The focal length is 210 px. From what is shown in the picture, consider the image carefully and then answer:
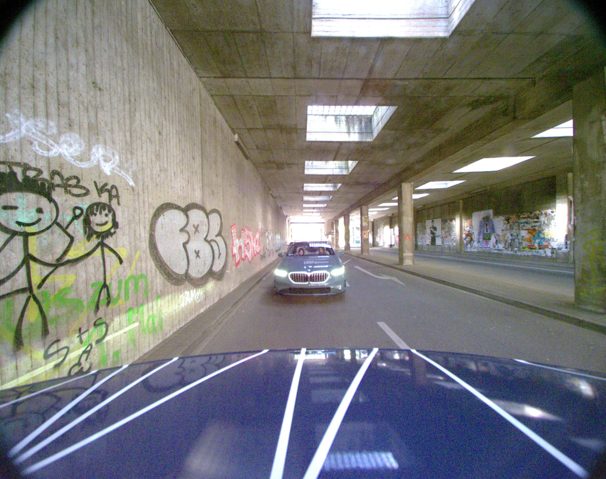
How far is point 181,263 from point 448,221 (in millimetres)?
22043

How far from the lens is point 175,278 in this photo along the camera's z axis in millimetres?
3562

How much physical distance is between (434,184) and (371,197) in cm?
439

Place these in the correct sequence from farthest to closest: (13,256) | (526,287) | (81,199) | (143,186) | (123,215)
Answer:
(526,287) → (143,186) → (123,215) → (81,199) → (13,256)

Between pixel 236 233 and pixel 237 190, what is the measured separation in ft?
4.78

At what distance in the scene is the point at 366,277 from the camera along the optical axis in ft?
29.3

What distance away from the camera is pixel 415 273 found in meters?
8.70

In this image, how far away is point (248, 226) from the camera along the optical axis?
338 inches

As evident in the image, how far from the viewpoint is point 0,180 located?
152 cm

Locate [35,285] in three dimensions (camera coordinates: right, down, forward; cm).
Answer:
(-215, 35, 171)

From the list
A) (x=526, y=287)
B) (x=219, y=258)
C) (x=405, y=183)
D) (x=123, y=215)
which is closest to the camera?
(x=123, y=215)

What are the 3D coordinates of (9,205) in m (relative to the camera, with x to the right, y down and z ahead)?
(-2.13, -0.26, 1.54)

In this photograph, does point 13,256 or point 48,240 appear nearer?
point 13,256

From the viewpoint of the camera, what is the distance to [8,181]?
5.13 feet

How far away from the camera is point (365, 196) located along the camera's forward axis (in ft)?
54.1

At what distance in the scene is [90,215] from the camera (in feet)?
7.01

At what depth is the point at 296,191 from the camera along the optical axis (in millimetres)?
14496

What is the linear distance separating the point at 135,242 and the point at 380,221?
36937mm

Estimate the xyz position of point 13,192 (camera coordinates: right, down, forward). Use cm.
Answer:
(-216, -37, 158)

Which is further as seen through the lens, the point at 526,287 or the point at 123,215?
the point at 526,287

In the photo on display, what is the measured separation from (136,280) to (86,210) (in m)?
1.02

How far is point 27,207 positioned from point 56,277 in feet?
1.97

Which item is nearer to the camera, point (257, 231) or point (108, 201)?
point (108, 201)
